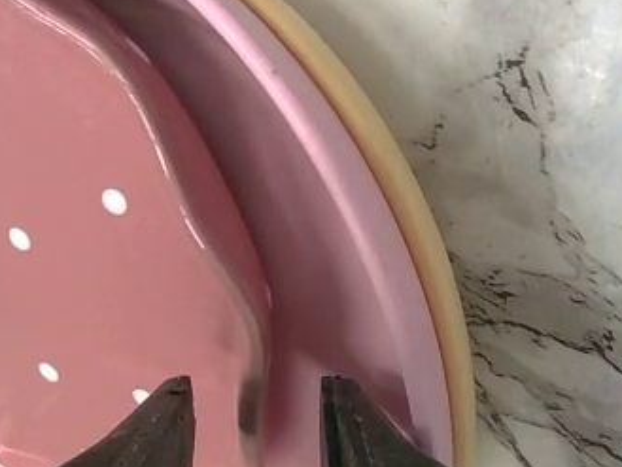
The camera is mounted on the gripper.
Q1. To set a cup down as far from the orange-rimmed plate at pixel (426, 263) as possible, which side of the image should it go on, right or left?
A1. left

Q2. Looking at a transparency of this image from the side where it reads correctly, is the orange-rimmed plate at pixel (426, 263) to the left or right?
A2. right

